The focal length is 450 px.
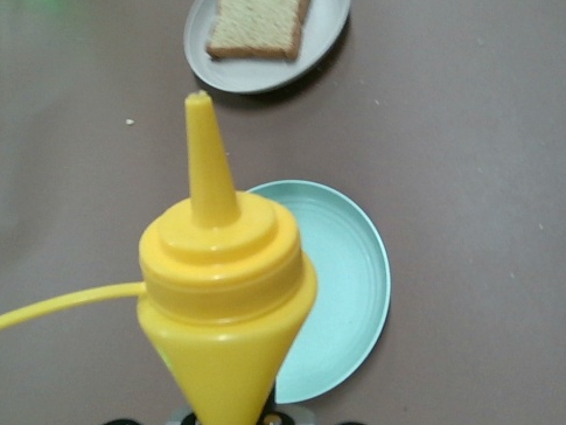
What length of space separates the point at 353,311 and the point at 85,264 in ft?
1.05

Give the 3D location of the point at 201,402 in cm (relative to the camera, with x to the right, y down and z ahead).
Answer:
(-1.8, 4.3, 10.1)

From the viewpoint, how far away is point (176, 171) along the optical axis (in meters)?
0.52

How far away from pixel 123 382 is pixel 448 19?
0.49 metres

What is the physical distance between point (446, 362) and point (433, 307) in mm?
44

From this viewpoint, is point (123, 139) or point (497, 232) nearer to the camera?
point (497, 232)

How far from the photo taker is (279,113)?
491 mm

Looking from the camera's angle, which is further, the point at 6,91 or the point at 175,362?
the point at 6,91

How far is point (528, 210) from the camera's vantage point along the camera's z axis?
1.213 ft

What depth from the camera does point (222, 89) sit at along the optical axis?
497 millimetres

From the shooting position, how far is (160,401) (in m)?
0.43

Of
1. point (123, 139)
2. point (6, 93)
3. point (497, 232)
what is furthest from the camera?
point (6, 93)

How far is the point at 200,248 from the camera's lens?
0.09 meters

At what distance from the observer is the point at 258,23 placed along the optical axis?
1.672 ft

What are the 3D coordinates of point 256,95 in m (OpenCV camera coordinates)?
(-0.030, -0.132, 0.511)

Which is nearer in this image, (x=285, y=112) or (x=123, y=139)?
(x=285, y=112)

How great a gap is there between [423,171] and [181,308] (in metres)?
0.36

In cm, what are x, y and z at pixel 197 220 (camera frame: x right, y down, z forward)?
(-1.8, 0.2, 9.5)

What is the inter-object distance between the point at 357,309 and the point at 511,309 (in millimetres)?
120

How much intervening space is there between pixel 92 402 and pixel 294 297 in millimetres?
446

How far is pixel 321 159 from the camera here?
45.4 centimetres

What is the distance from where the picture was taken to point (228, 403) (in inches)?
3.96

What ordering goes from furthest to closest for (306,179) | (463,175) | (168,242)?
(306,179) > (463,175) > (168,242)
